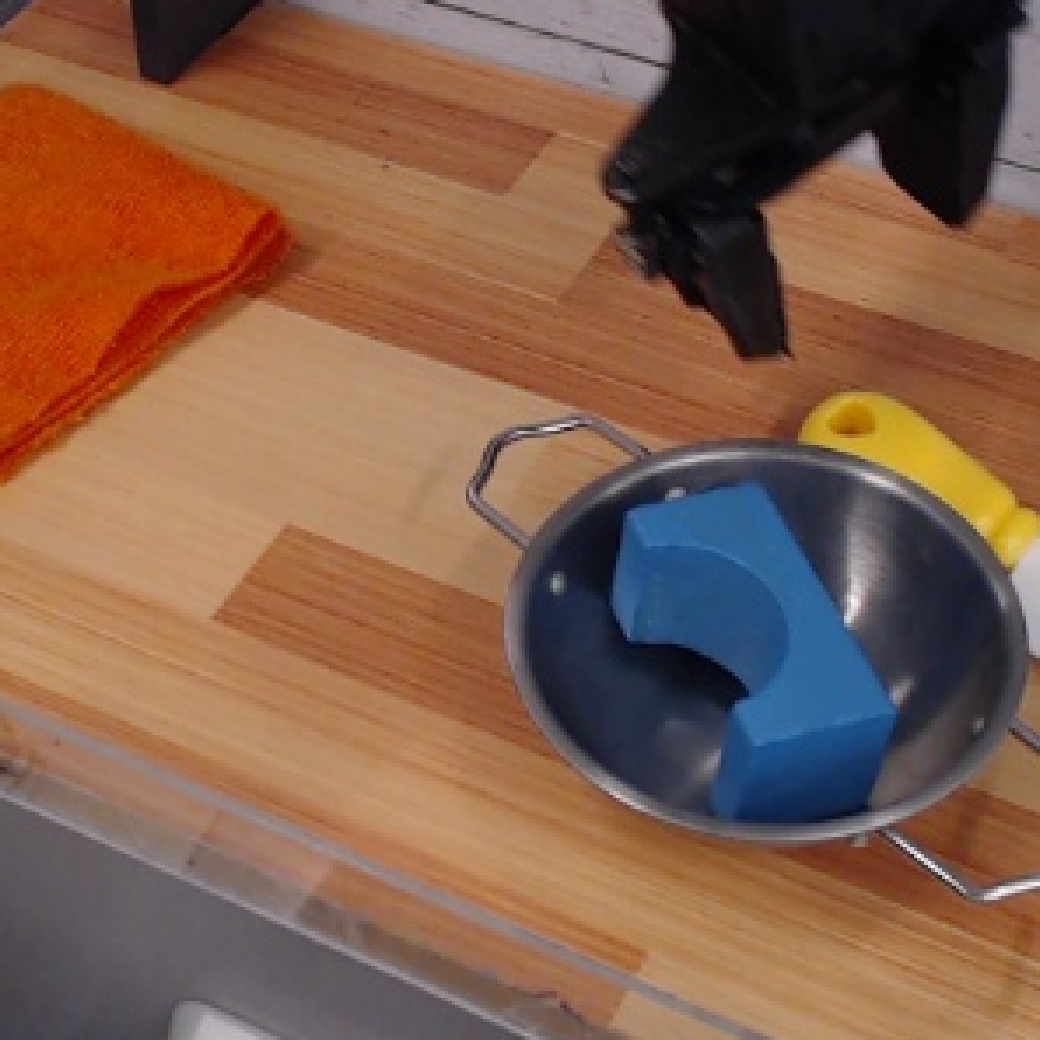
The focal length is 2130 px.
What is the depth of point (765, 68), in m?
0.411
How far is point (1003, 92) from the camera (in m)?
0.444
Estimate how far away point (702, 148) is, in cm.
40.9
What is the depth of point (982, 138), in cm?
45.0
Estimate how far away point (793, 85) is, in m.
0.407
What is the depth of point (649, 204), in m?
0.415
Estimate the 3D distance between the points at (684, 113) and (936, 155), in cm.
7.4
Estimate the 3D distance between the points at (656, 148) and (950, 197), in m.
0.088
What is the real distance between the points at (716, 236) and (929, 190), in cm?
8.0
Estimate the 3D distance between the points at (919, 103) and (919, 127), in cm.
0.5
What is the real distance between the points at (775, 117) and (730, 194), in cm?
1.9
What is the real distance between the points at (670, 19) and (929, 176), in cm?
7.6
